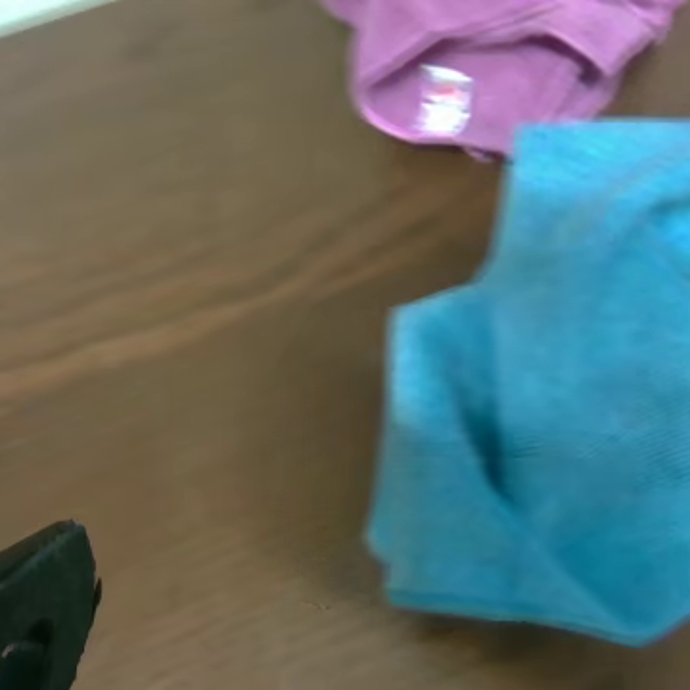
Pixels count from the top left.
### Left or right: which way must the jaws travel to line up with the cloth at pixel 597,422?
right

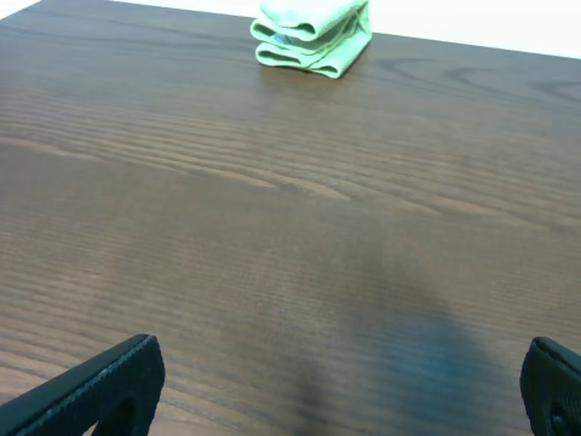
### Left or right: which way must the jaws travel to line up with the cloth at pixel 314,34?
left

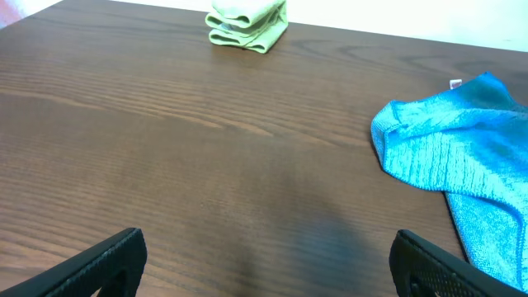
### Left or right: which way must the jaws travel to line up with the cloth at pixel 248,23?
left

